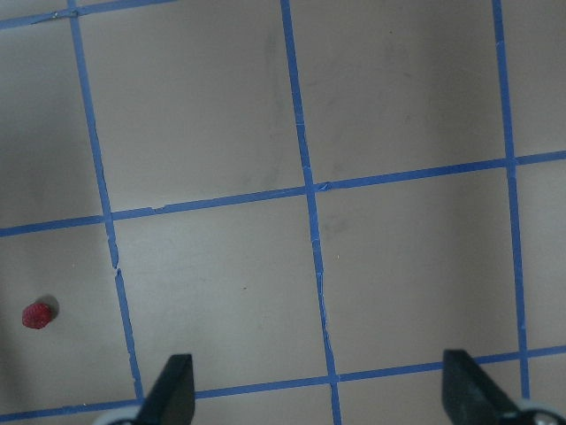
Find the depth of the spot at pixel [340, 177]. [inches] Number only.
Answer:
19.0
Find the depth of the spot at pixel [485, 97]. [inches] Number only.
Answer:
18.6
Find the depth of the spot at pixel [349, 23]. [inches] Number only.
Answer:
18.2
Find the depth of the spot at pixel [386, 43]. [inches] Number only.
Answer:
18.3
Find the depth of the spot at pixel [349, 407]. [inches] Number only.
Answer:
20.4
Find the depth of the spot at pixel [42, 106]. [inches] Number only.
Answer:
18.7
